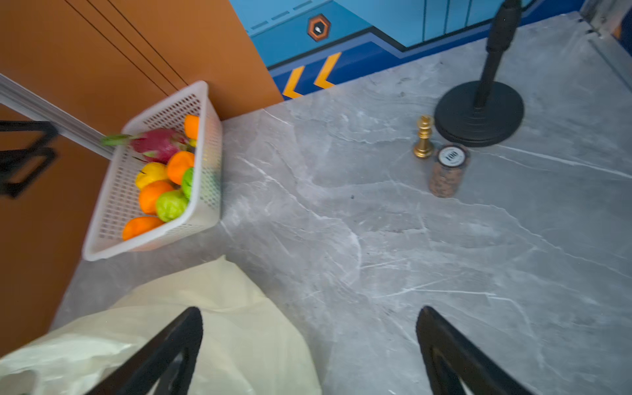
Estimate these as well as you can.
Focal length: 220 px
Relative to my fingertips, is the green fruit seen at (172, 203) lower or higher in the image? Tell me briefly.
In the image, the green fruit seen at (172, 203) appears higher than the fingertips.
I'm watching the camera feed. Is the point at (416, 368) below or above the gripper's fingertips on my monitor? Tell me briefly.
In the shot, the point at (416, 368) is below the gripper's fingertips.
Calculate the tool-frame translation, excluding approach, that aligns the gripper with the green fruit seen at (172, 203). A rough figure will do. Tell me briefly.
You'd move 28 centimetres to the left and 13 centimetres down.
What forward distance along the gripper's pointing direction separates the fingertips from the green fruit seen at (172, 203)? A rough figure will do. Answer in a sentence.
To be level with the green fruit seen at (172, 203), the gripper must still advance 32 centimetres.
